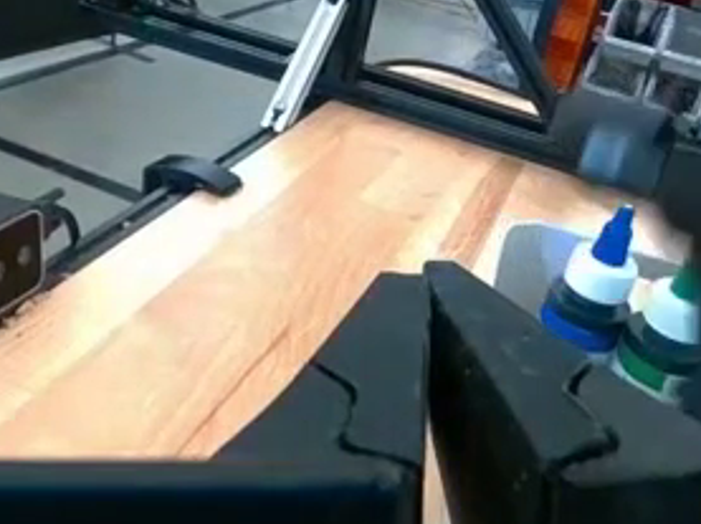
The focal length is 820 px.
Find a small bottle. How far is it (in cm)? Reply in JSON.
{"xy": [588, 297], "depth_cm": 33.6}
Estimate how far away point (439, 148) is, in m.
0.693
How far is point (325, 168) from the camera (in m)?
0.611
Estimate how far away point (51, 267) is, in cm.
42.8
